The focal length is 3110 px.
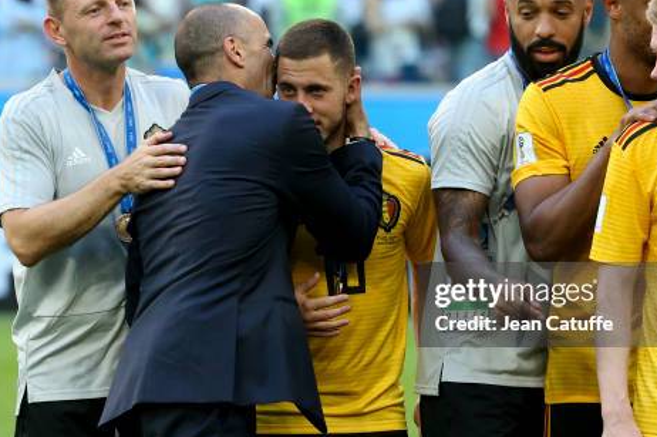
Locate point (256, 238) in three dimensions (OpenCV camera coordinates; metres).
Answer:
(-0.22, 0.06, 9.43)

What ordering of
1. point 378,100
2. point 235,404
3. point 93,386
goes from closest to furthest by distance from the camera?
point 235,404 → point 93,386 → point 378,100

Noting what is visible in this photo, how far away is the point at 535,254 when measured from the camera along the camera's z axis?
10.2 metres

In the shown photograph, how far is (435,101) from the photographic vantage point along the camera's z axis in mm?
32336

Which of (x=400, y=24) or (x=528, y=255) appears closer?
(x=528, y=255)

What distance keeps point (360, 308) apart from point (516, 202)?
64 centimetres

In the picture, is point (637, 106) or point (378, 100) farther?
point (378, 100)

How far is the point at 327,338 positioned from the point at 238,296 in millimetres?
1161

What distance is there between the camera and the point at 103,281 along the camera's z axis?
1088 cm

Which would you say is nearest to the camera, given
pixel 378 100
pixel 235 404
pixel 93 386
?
pixel 235 404

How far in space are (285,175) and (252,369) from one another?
634mm

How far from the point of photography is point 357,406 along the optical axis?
1042 cm

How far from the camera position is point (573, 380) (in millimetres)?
10483

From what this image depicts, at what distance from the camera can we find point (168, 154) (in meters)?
9.59

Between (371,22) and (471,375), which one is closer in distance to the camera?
(471,375)

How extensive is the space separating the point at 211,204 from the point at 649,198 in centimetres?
132

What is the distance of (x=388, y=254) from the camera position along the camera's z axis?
10.7 metres

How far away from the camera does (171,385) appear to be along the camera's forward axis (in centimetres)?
911

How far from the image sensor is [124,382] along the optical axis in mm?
9363

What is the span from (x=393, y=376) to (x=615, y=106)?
3.90 feet

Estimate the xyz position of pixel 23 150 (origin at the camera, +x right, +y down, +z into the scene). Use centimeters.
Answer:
(-106, -24, 1077)

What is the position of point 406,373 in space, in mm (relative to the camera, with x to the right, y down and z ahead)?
(609, 1219, 24471)

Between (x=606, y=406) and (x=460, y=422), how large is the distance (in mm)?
1817
